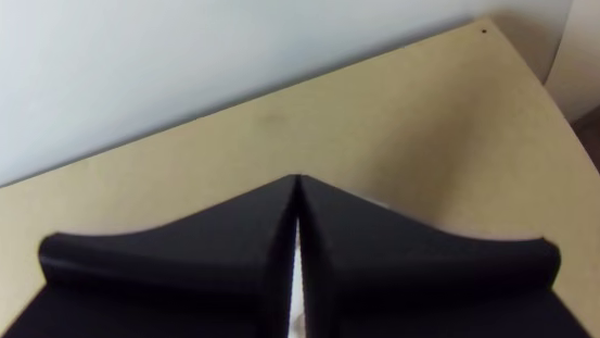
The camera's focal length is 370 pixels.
Q1. what's the real distance the point at (394, 98) to the point at (428, 138)
Report lengths in millimeters. Answer in a sentence.
A1. A straight line from the point at (394, 98) to the point at (428, 138) would be 65 millimetres long.

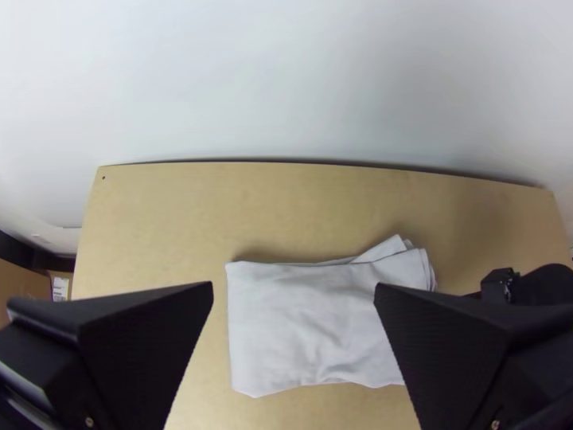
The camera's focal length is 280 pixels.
Q2. what's the real distance the point at (274, 118) to the point at (484, 56)
Report lengths in millimeters. Answer in a sentence.
A2. A straight line from the point at (274, 118) to the point at (484, 56) would be 338 millimetres long.

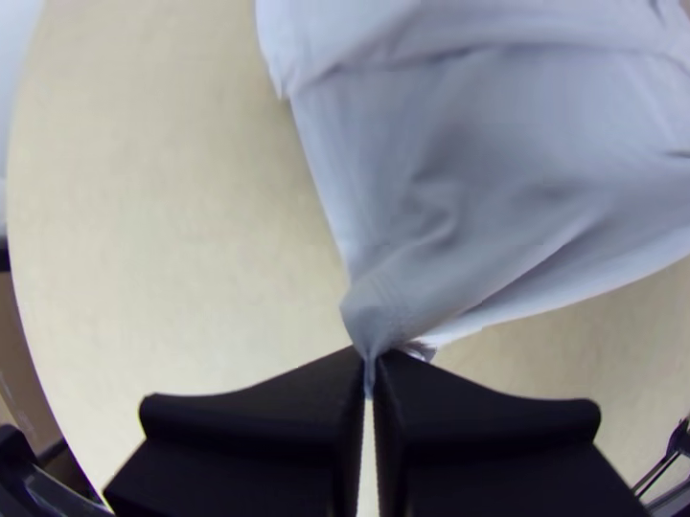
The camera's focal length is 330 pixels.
Q3. what's the real distance the point at (201, 286) to the point at (637, 357)
Report lengths in millimeters. Answer in a sentence.
A3. A straight line from the point at (201, 286) to the point at (637, 357) would be 348 millimetres long.

